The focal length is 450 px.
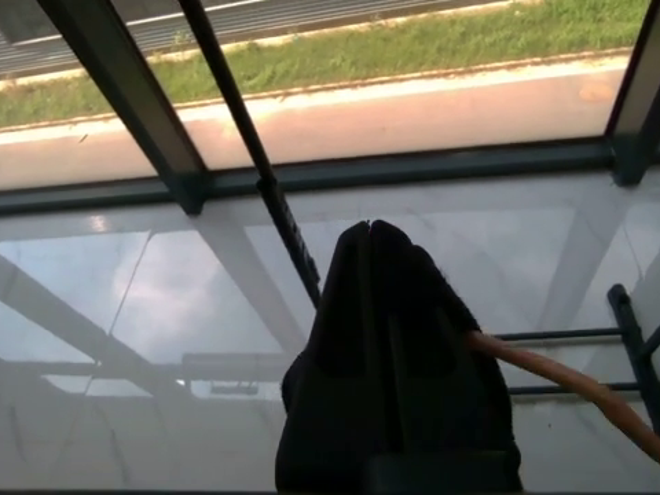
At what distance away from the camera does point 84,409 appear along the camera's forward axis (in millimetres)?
1067

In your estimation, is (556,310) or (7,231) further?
(7,231)

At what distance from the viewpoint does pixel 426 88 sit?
1.129 m

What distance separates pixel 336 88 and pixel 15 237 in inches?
43.64

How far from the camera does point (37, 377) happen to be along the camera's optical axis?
113.4 centimetres

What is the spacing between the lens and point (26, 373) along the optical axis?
3.764 feet

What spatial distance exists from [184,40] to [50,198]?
0.744m

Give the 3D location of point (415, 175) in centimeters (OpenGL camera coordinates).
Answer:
(24.5, 20.6, -128.1)

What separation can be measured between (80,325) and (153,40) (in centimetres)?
75.7

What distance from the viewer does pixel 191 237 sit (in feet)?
4.284

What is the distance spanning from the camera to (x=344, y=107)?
1.189m

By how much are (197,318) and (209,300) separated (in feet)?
0.184

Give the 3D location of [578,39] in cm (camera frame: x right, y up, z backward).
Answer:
(55.8, 46.9, -100.4)

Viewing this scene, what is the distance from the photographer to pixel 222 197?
1.361 metres

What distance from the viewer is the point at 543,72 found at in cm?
107.4

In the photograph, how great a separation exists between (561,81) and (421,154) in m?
0.393

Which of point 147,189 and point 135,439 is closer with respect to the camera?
point 135,439

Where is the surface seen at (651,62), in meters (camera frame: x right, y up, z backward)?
(0.702, 0.404, -0.976)

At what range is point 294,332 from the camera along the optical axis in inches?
43.35

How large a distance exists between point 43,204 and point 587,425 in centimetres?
162.9
